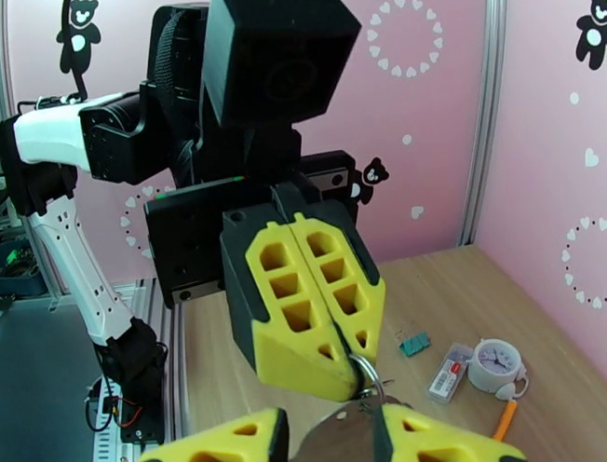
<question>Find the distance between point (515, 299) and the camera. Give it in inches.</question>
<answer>About 29.0 inches.</answer>
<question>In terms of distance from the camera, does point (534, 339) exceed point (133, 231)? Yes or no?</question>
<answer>No.</answer>
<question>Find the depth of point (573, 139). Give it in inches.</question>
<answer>About 23.1 inches.</answer>
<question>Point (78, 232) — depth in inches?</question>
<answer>About 16.8 inches.</answer>
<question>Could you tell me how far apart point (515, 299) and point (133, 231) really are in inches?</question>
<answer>About 32.6 inches.</answer>
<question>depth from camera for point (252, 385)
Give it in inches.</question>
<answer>About 23.0 inches.</answer>
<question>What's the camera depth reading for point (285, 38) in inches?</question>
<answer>About 3.8 inches.</answer>
